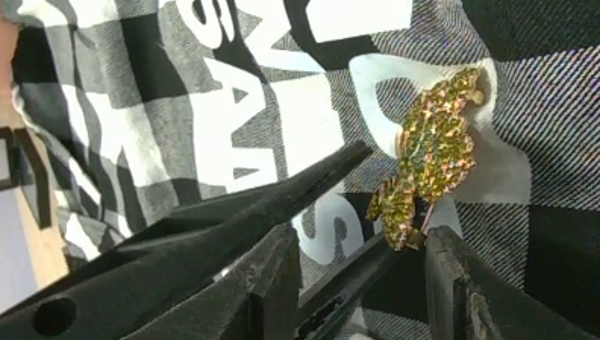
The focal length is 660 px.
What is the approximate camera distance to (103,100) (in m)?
0.385

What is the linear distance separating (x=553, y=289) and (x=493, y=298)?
0.174 ft

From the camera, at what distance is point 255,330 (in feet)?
0.306

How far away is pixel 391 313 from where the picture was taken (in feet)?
0.642

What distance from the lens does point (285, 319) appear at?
0.119 meters

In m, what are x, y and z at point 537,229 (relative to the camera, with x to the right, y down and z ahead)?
(0.052, 0.013, 0.141)

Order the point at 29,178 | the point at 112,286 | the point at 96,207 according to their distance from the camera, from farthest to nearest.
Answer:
the point at 29,178
the point at 96,207
the point at 112,286

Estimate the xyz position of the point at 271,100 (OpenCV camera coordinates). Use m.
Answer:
(-0.009, -0.024, 0.228)

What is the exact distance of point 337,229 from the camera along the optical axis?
0.701 feet

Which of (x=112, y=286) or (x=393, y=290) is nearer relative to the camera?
(x=112, y=286)

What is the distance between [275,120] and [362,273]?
8.6cm

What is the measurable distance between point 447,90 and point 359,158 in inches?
1.25

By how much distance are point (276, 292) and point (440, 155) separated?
5.9 centimetres

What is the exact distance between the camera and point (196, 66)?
0.888 feet

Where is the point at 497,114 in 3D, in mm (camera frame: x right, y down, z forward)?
(44, -12, 142)

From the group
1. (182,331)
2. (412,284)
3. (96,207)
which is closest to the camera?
(182,331)

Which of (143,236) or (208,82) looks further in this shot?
(208,82)

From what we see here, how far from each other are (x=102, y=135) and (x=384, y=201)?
0.283m

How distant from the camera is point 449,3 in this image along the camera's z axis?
14.8 centimetres

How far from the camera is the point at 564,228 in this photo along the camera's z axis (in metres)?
0.135

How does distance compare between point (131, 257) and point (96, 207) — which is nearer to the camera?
point (131, 257)

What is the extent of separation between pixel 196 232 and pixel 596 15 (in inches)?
4.26

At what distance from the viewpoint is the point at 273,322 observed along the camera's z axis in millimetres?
105
